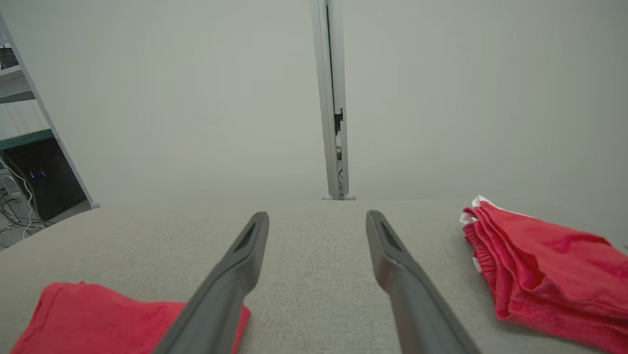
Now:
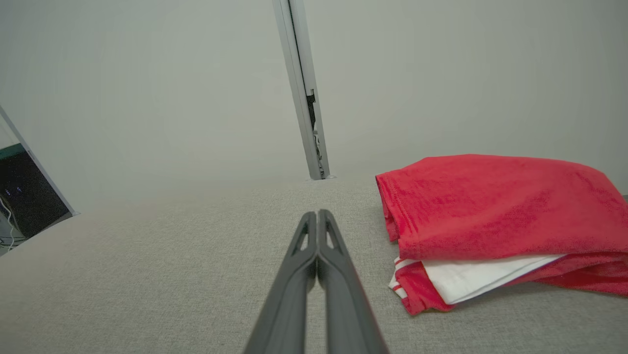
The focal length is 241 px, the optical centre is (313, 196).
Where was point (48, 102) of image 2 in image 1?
[83, 94]
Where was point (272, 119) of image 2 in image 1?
[297, 132]
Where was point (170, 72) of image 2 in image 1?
[204, 78]
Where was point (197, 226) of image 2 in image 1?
[217, 238]
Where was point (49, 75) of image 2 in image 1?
[87, 69]
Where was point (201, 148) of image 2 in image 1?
[224, 154]
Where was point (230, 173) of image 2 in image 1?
[249, 181]
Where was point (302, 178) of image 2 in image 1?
[320, 196]
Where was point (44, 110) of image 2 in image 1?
[78, 102]
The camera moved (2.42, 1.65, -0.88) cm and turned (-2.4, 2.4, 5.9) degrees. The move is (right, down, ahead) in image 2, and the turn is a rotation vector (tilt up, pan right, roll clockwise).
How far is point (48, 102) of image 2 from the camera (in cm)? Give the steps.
Same point in image 1: (83, 94)
Lens distortion: too large to triangulate
Estimated depth: about 72.1 cm
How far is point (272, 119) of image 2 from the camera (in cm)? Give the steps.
Same point in image 1: (297, 132)
Lens distortion: small
Corrected for the turn = (297, 132) rotated by (2.4, -2.4, -5.9) degrees = (279, 123)
Parallax in x = 279 - 272 = 7 px, too small to triangulate
Estimated depth: about 69.7 cm
